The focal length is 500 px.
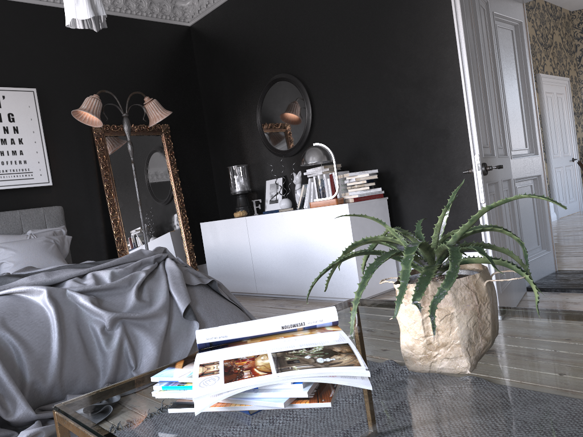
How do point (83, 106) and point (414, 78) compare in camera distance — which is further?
point (83, 106)

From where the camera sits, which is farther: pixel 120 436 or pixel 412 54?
pixel 412 54

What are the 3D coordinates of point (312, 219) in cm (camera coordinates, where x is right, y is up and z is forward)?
(20, 8, 468)

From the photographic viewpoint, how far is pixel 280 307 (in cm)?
476

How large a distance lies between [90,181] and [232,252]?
1833 mm

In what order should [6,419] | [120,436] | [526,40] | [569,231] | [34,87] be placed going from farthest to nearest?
[569,231] → [34,87] → [526,40] → [6,419] → [120,436]

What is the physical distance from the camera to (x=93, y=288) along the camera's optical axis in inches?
122

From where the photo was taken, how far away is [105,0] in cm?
601

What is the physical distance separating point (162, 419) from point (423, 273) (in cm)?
60

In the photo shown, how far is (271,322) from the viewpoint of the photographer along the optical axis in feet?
3.70

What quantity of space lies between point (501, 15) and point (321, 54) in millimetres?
1788

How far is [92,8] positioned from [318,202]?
111 inches

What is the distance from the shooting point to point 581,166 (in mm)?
5660

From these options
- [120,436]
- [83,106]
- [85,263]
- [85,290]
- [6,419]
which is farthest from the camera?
[83,106]

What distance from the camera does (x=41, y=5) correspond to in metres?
5.56

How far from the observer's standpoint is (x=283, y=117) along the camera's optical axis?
18.6ft

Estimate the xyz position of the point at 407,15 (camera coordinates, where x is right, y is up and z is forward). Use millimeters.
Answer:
(1009, 1860, 4396)

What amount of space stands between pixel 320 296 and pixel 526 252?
376 centimetres

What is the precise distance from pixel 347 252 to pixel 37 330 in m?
2.28

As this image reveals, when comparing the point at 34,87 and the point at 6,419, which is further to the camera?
the point at 34,87

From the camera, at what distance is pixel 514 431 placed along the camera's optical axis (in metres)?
0.76

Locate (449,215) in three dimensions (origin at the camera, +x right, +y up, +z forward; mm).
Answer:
(1368, 115, 4371)

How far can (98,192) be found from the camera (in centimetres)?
586
